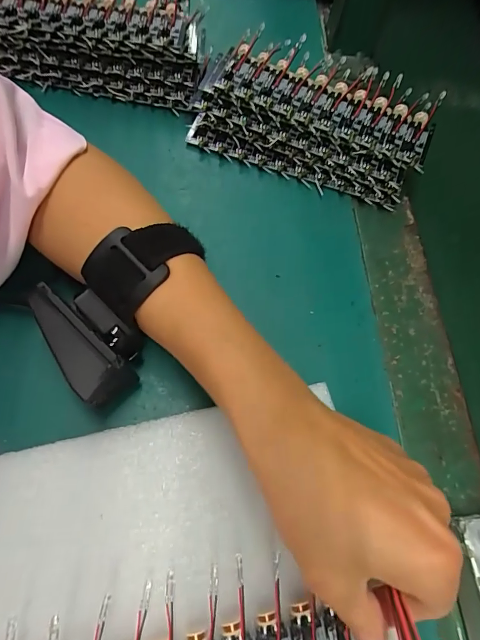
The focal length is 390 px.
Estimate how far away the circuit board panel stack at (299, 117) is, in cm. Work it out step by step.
Opposite edges: (205, 75), (425, 155)
Physical size: about 17.5 cm
Size in pixels = sqrt((425 - 205)^2 + (155 - 75)^2) = 234 px
Depth = focal length * physical size / size in pixels = 390 * 17.5 / 234 = 29.2 cm
